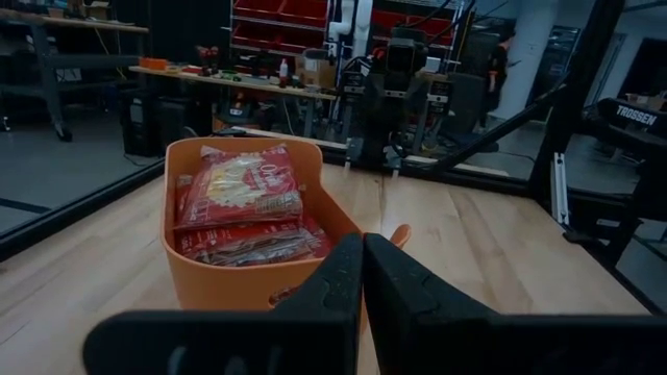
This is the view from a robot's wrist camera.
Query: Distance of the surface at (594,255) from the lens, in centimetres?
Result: Approximately 54.9 centimetres.
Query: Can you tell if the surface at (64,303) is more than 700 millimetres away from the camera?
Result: No.
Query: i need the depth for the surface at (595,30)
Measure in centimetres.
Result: Approximately 61.7 centimetres.
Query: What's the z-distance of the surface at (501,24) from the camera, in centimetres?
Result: Approximately 416.3 centimetres.
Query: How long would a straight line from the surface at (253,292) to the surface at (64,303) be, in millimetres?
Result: Approximately 218 millimetres.
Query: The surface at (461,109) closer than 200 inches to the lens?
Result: Yes.
